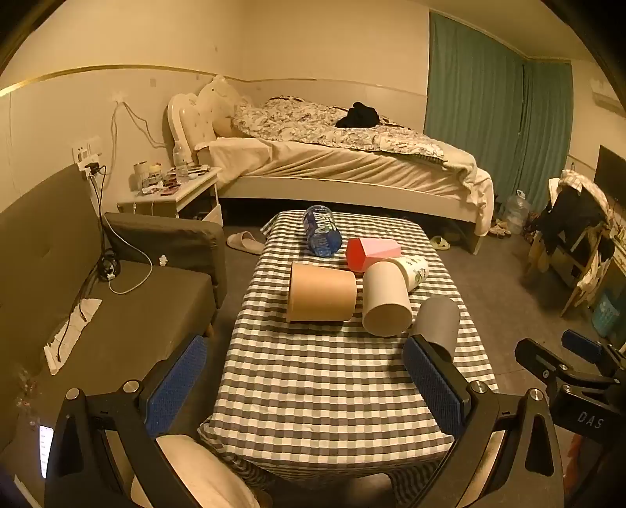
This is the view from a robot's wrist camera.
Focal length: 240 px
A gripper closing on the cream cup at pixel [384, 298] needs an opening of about 6.5cm.
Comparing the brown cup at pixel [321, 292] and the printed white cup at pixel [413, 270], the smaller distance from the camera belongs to the brown cup.
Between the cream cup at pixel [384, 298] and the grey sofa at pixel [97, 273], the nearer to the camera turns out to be the cream cup.
